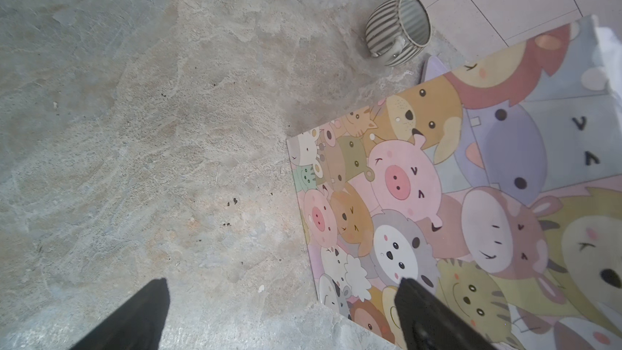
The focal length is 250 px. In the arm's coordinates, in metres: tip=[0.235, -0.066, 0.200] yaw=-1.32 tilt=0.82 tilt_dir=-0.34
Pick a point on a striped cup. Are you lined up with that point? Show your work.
Striped cup: pixel (397, 29)
Where the gripper would land if it went straight down: (188, 231)
Error right in the image ≈ 0.281 m
Error up in the image ≈ 0.271 m
Image right, in the arm's axes = (cos(yaw), sin(yaw)) = (cos(-1.32), sin(-1.32)) = (0.248, -0.969)
Image up, in the arm's axes = (-sin(yaw), cos(yaw)) = (0.969, 0.248)
Move = error right × image right + error up × image up = 0.281 × (0.248, -0.969) + 0.271 × (0.969, 0.248) = (0.332, -0.205) m
New position = tip + move = (0.235, -0.066) + (0.332, -0.205) = (0.567, -0.271) m
Distance to move = √(0.332² + (-0.205)²) = 0.390 m
Lined up (within 0.02 m)? 0.390 ≥ 0.02, so no
